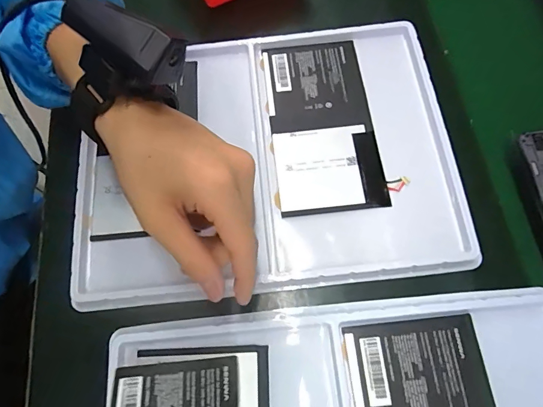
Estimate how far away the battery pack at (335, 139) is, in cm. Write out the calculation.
Edge pixels: (327, 43), (344, 211)
True size ≈ 15.3 cm
Apparent size = √((344 − 327)² + (211 − 43)²) = 169 px
Focal length ≈ 390 px
Depth = focal length × true size / apparent size = 390 × 15.3 / 169 = 35.3 cm
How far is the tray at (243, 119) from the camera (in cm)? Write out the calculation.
Edge pixels: (75, 197), (453, 155)
True size ≈ 33.8 cm
Apparent size = √((453 − 75)² + (197 − 155)²) = 380 px
Depth = focal length × true size / apparent size = 390 × 33.8 / 380 = 34.7 cm
